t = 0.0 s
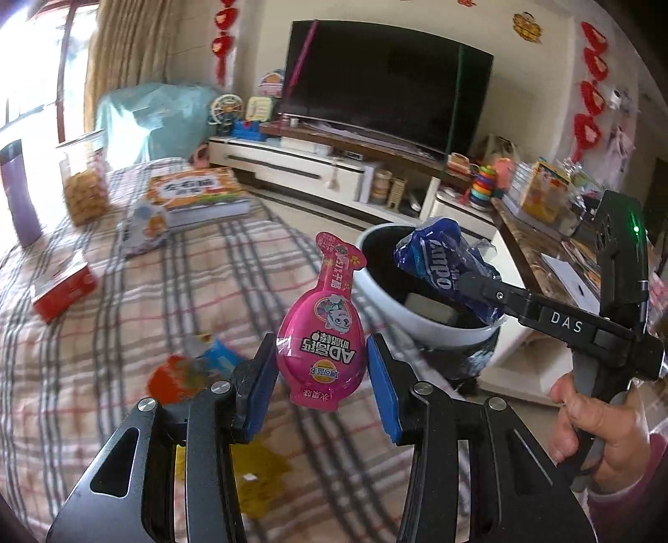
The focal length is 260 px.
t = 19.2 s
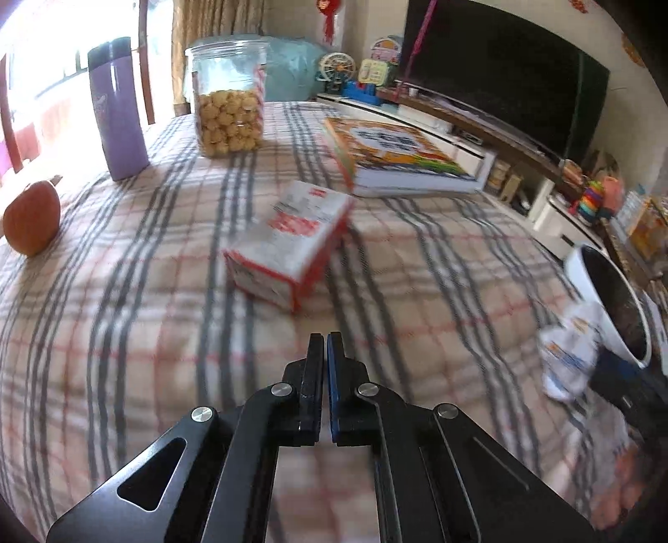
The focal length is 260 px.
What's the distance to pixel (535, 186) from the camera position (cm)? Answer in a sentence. It's 103.2 centimetres away.
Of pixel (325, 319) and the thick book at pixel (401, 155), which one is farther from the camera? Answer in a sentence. It would be the thick book at pixel (401, 155).
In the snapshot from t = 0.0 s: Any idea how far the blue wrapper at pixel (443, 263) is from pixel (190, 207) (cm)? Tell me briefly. 31.2 centimetres
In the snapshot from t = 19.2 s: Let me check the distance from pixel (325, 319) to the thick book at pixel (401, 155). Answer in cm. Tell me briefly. ~22.3 centimetres
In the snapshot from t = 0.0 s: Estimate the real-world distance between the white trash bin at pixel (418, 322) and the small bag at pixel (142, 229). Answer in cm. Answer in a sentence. They're about 30.9 centimetres apart.
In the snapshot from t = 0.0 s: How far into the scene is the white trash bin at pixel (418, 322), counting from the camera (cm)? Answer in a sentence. The depth is 21.3 centimetres.
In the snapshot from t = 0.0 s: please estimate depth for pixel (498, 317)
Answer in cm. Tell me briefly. Estimated at 16.8 centimetres.
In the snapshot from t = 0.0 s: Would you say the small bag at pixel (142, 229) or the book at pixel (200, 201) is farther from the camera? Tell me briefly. the book
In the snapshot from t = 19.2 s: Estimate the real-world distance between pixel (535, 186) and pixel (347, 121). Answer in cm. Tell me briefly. 141.6 centimetres or so.
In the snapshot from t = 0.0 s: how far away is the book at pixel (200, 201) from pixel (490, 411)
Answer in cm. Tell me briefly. Approximately 38.5 centimetres.
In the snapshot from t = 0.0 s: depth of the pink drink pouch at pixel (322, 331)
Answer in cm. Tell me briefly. 11.5 centimetres.
